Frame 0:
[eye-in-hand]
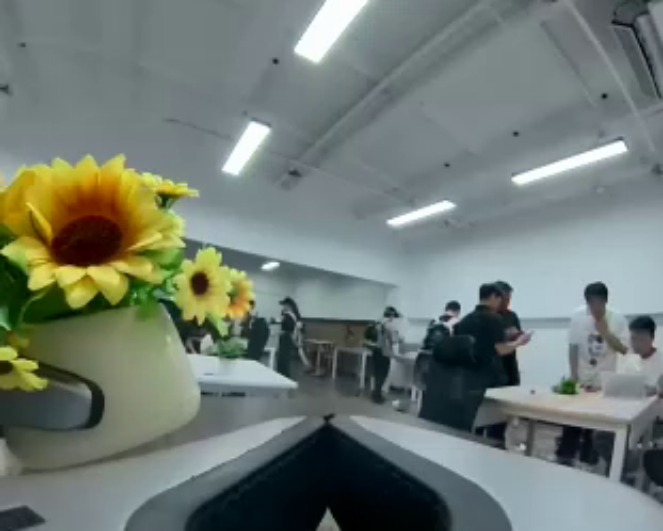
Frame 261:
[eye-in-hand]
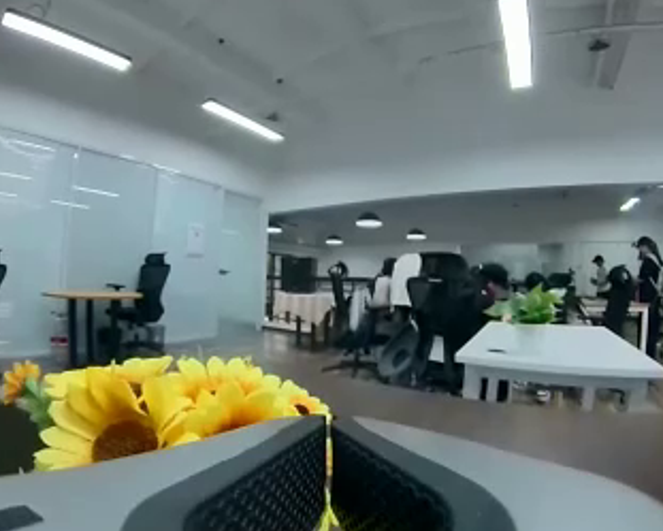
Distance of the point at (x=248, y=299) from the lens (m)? approximately 5.20 meters
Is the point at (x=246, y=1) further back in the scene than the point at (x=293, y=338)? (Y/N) N
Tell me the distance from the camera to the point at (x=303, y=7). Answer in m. approximately 2.71 meters
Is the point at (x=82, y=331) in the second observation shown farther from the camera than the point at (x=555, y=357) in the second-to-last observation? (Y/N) N
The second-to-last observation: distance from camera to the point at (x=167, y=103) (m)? approximately 3.68 meters
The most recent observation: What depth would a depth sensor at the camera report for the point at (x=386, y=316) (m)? approximately 3.00 meters
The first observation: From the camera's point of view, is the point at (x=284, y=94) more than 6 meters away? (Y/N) N
